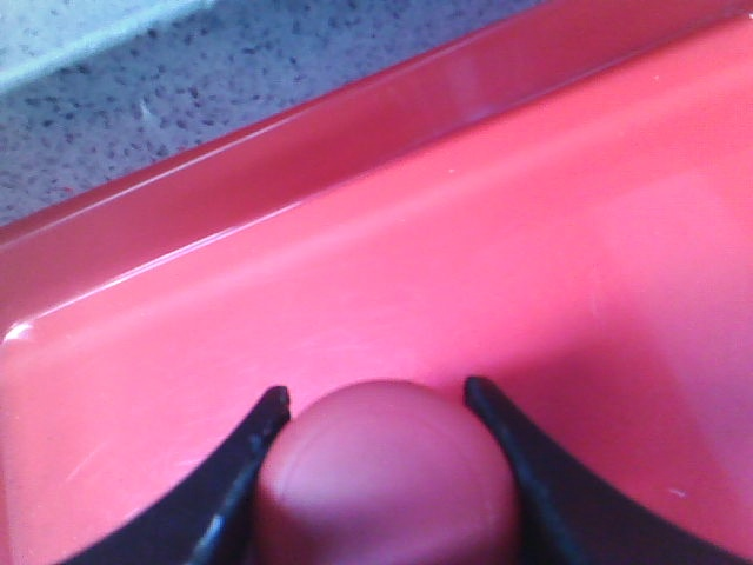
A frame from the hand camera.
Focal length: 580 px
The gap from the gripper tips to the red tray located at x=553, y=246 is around 89 millimetres.
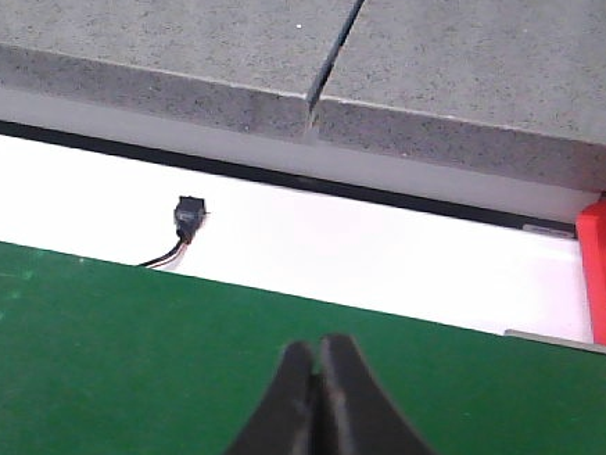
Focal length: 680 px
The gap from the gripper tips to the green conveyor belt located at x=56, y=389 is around 253 millimetres.
